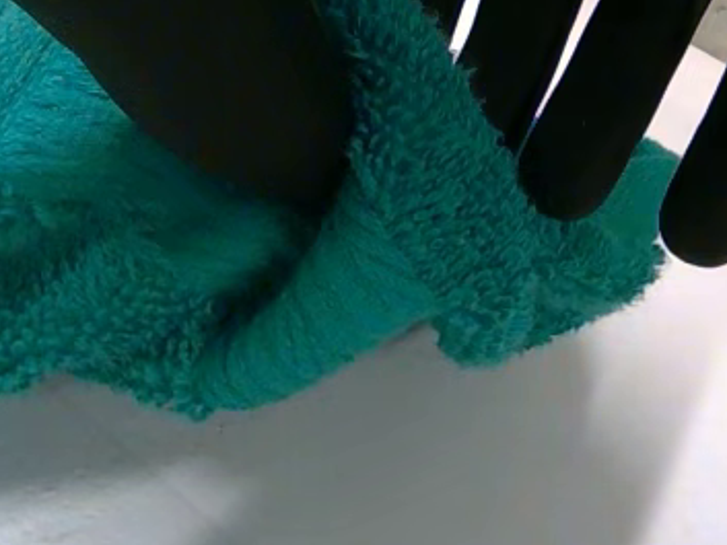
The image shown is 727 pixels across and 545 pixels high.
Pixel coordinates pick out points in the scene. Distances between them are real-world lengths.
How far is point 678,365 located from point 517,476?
0.08 m

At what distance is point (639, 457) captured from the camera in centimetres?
19.4

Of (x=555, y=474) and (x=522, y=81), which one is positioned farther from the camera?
(x=555, y=474)

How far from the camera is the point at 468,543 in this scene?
16.0 centimetres

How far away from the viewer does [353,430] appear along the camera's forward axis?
0.572 feet

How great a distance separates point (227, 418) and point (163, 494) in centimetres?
2.1

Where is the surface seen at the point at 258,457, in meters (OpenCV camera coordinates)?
(-0.020, 0.036, 0.162)

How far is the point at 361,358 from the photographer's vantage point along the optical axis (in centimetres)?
19.2

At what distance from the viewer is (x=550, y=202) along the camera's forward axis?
126 mm

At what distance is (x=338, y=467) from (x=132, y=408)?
0.136ft

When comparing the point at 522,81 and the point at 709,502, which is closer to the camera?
the point at 522,81

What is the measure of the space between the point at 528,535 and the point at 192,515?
0.219 ft

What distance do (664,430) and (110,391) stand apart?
0.440 feet

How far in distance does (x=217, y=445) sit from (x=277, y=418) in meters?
0.01

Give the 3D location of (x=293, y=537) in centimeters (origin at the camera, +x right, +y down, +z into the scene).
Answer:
(-1.2, 4.8, 15.1)

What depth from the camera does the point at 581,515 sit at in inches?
6.87

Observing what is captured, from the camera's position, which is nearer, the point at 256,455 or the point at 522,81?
the point at 522,81

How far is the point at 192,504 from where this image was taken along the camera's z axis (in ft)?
0.49

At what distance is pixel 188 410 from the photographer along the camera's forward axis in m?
0.16

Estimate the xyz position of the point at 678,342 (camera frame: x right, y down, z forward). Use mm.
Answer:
(96, 22, 240)

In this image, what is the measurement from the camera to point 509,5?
12.8 centimetres
